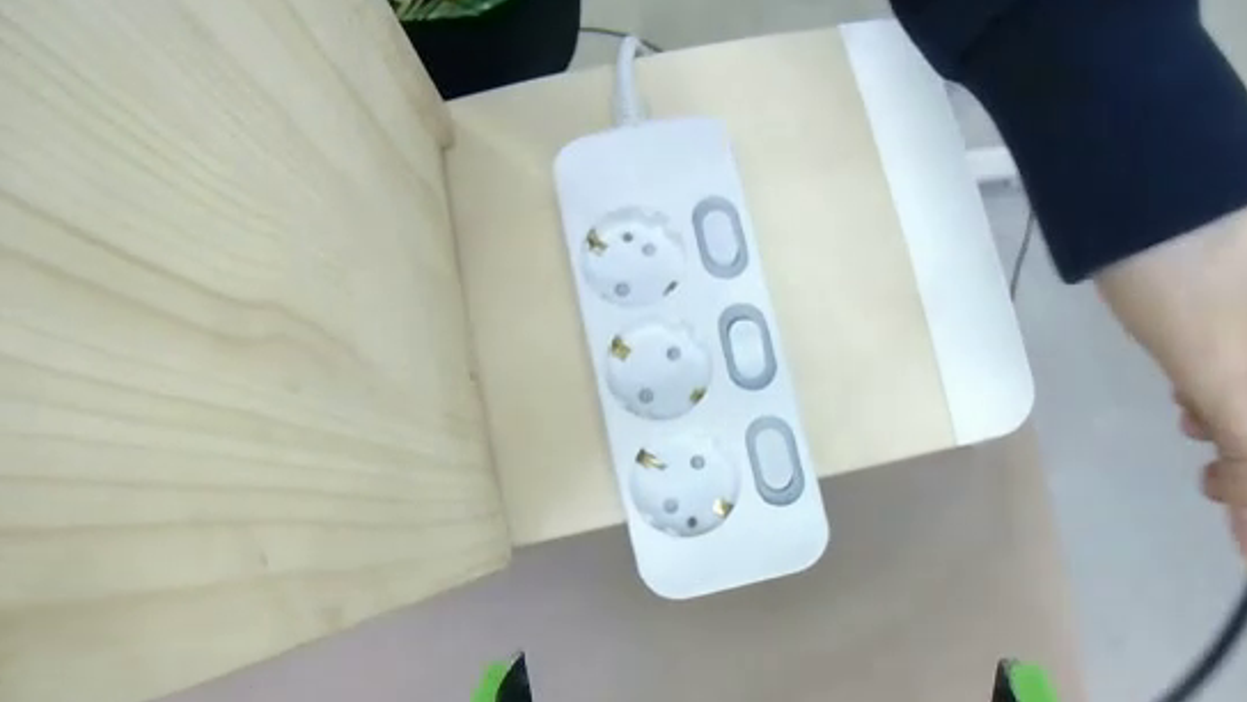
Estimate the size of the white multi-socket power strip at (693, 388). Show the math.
Physical size ≈ 17.6 cm
Endpoints: (628, 125), (742, 583)
Apparent size = √((742 - 628)² + (583 - 125)²) = 472 px
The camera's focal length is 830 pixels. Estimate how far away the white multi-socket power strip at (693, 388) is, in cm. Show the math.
Distance from the camera = focal length × physical size / apparent size = 830 × 17.6 / 472 = 30.9 cm
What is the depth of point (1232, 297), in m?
0.168
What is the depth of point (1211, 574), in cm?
133.2
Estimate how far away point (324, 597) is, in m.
0.142
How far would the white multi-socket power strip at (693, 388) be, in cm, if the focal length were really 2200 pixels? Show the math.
Distance from the camera = focal length × physical size / apparent size = 2200 × 17.6 / 472 = 82.0 cm
